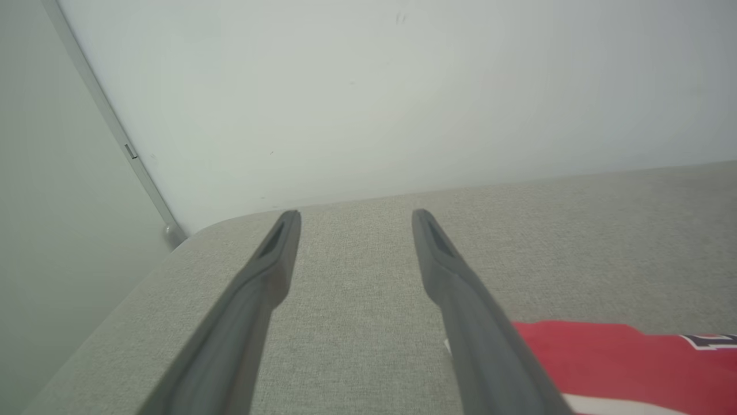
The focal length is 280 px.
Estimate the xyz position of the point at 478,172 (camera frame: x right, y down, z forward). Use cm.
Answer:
(23.5, -5.5, 60.7)

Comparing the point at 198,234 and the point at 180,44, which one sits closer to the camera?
the point at 198,234

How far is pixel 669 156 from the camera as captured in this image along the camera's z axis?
1.805ft

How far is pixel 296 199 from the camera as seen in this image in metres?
0.698

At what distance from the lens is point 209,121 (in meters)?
0.628

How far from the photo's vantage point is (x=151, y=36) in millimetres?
551

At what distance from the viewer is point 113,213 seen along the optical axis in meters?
0.625

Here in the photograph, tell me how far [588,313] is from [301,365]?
0.229 metres

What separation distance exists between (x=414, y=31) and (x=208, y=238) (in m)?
0.503

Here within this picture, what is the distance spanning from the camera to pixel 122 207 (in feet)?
2.126

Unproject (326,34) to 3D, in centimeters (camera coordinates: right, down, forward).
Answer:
(-7.9, -30.4, 51.7)

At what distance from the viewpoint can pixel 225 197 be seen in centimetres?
72.6

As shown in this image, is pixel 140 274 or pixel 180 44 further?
pixel 140 274

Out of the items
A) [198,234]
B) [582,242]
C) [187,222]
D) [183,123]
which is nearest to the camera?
[582,242]

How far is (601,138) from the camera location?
548 millimetres

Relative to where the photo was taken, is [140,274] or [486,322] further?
[140,274]

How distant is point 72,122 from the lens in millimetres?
554

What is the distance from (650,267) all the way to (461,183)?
1.307 ft

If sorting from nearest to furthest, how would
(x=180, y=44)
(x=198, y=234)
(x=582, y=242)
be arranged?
(x=582, y=242) < (x=198, y=234) < (x=180, y=44)

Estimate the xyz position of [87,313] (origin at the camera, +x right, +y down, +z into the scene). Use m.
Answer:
(-0.583, 0.240, 0.546)

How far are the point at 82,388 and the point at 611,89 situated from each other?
85.4 centimetres

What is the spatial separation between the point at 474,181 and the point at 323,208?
1.143ft

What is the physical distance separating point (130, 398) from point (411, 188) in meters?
0.549
